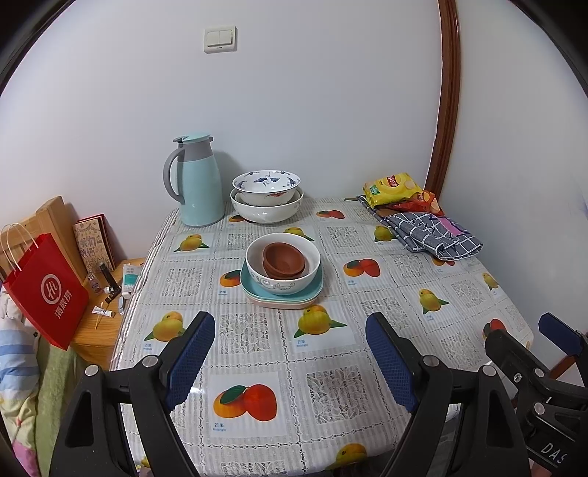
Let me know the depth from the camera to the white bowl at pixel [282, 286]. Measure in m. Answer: 0.336 m.
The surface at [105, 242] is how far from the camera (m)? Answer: 0.612 m.
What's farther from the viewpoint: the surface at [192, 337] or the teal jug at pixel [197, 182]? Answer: The teal jug at pixel [197, 182].
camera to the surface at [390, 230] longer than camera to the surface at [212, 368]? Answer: Yes.
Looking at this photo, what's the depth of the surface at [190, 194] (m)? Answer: 0.515 m.
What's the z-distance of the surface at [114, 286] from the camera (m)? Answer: 0.573 m.
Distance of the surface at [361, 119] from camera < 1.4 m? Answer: Yes.
